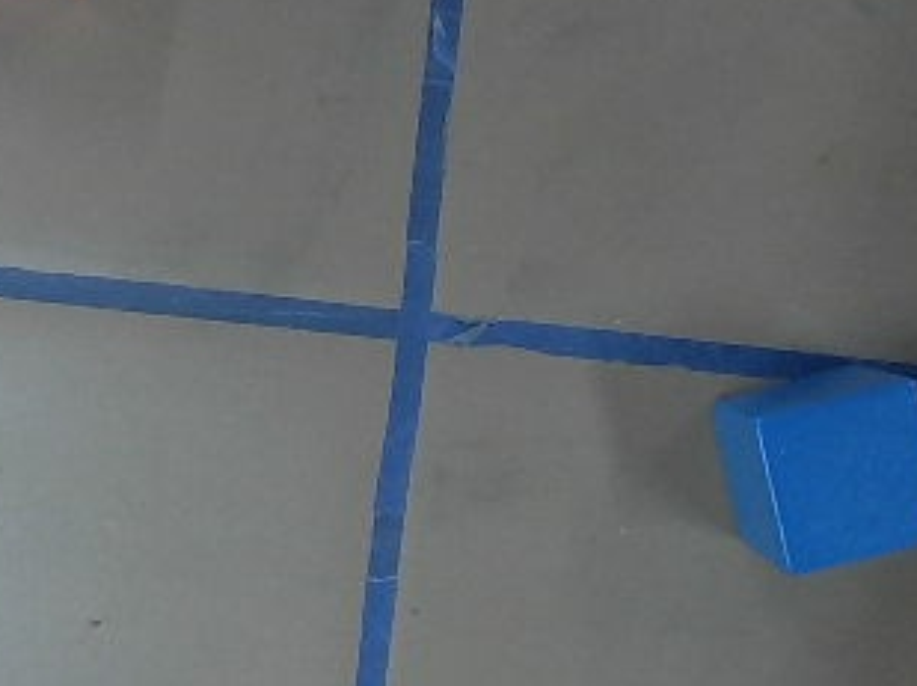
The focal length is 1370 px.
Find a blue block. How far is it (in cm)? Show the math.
Position in the image: (826, 452)
Edge pixels: (809, 378), (854, 560)
Apparent size = √((854 - 809)² + (560 - 378)²) = 187 px
Actual size ≈ 5.7 cm
Depth = focal length · actual size / apparent size = 1370 · 5.7 / 187 = 41.8 cm
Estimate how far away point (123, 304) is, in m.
0.441
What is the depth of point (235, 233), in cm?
43.8
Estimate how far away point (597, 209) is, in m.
0.438
